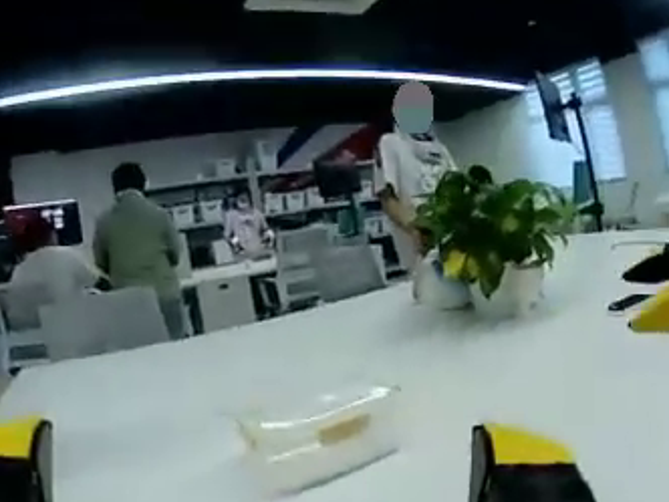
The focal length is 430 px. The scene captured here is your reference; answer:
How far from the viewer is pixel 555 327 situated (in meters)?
0.751

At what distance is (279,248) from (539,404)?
2.667m

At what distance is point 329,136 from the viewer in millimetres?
6273

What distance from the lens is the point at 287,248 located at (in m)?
3.049

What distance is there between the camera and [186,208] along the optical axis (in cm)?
530.1

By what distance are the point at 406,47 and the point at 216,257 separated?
344.8cm

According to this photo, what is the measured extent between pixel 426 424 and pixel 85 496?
43.1cm

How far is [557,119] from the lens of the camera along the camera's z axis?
2.013 m

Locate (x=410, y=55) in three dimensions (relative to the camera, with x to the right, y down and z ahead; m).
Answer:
(0.920, -2.170, 4.400)

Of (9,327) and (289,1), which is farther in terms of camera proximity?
(289,1)

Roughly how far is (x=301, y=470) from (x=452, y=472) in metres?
0.161

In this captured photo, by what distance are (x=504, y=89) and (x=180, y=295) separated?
5214mm

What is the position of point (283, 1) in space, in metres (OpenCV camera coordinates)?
(-0.302, -1.741, 2.592)

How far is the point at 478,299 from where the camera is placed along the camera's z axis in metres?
0.947

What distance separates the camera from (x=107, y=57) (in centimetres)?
303.8

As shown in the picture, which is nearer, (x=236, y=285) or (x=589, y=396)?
(x=589, y=396)

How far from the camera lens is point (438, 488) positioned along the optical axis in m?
0.371

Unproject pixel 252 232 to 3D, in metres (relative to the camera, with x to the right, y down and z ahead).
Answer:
(-0.922, -0.203, 4.749)

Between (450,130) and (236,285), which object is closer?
(236,285)

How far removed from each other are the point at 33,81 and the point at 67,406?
3661 millimetres

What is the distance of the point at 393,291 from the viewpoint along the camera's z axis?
4.804 feet

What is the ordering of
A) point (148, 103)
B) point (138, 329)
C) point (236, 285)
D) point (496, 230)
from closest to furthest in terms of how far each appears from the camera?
point (496, 230)
point (138, 329)
point (236, 285)
point (148, 103)

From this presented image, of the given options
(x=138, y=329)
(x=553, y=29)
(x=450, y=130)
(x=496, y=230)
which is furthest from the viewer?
(x=450, y=130)
